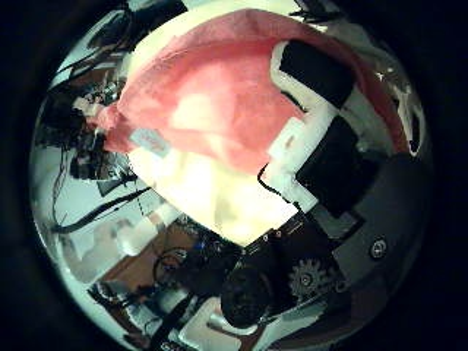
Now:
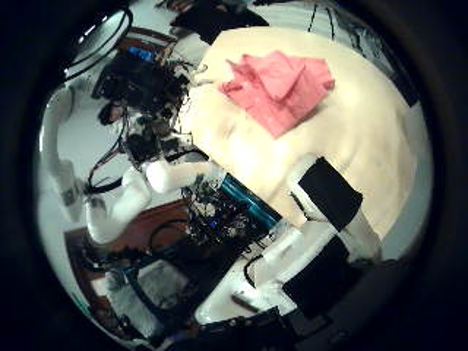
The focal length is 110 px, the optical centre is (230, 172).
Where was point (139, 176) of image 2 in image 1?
[114, 246]
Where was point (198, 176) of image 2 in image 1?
[158, 226]
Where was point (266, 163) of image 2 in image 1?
[210, 205]
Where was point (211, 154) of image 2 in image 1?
[164, 196]
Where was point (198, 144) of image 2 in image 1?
[151, 185]
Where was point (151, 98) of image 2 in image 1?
moved
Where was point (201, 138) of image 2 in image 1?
[150, 180]
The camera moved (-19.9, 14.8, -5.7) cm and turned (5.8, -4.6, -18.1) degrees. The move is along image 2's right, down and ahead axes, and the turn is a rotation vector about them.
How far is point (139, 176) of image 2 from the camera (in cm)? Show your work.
Same point in image 1: (114, 246)
Lens distortion: too large to triangulate
Depth by eye ≈ 30.4 cm
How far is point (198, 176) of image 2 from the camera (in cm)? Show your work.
Same point in image 1: (158, 226)
Lens distortion: too large to triangulate
Depth by eye ≈ 43.6 cm
